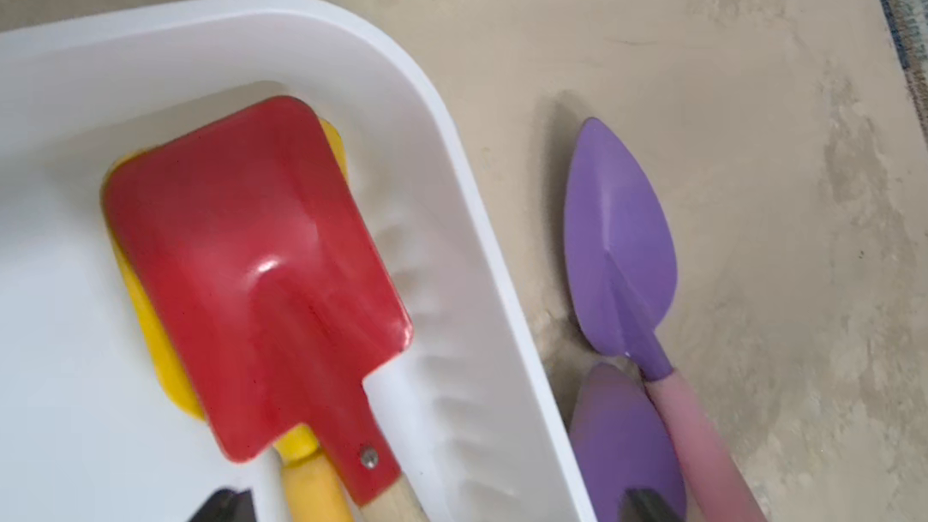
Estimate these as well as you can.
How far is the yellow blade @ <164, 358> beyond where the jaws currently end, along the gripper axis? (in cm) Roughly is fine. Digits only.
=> 7
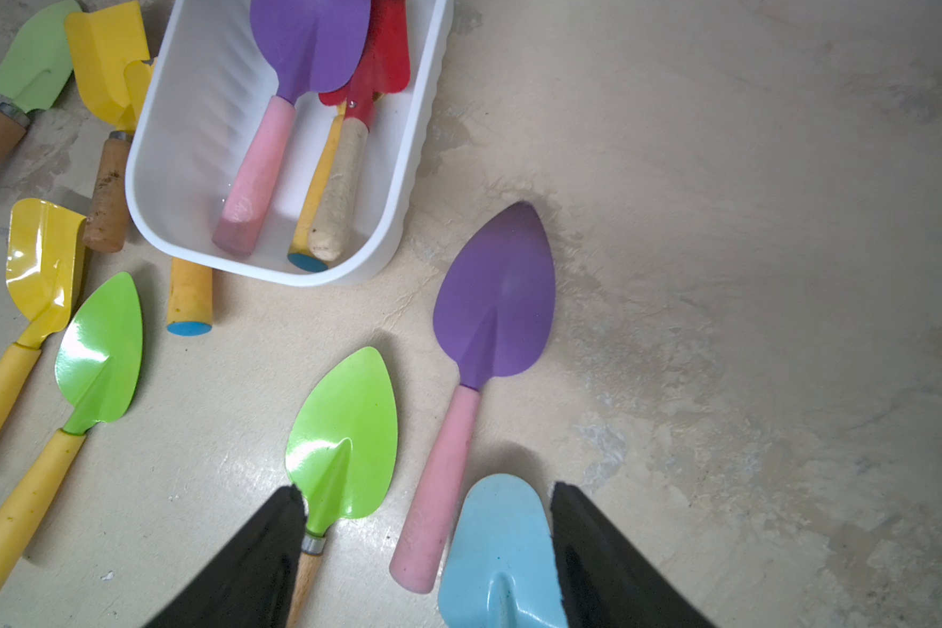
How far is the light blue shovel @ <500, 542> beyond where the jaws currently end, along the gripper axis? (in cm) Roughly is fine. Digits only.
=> 7
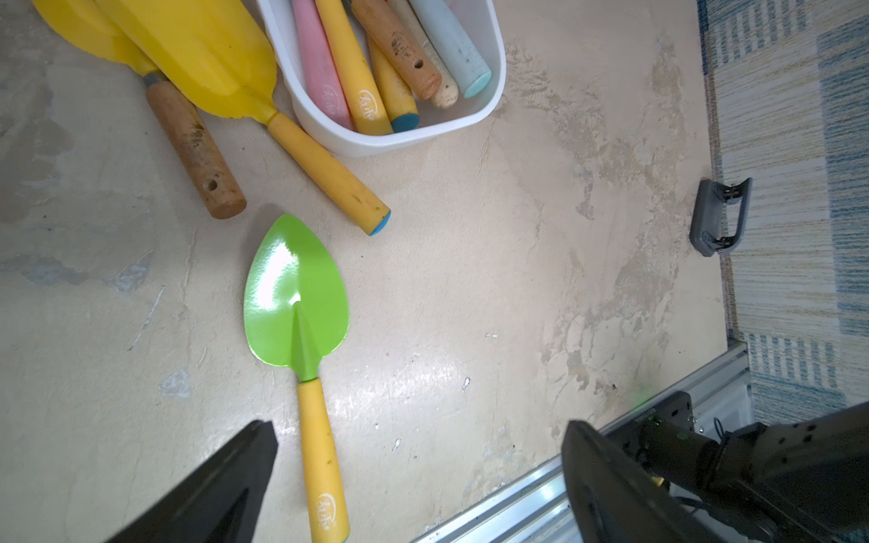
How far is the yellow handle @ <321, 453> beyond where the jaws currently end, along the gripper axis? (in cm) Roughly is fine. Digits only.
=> 7
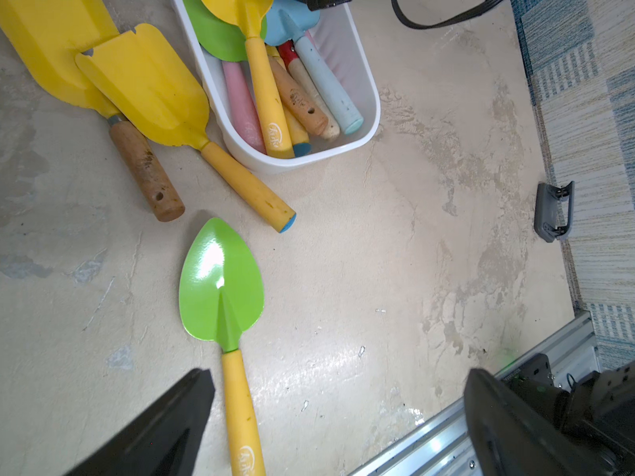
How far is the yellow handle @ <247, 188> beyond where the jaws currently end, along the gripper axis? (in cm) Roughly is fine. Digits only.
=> 18
